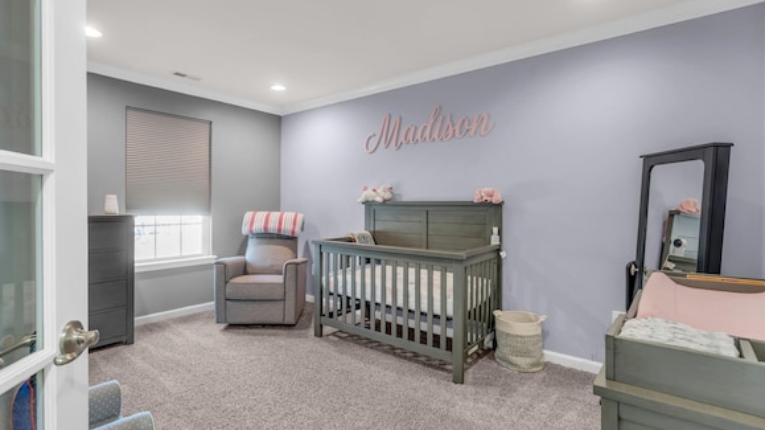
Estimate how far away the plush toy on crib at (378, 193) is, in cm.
371.3
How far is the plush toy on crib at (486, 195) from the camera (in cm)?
300.6
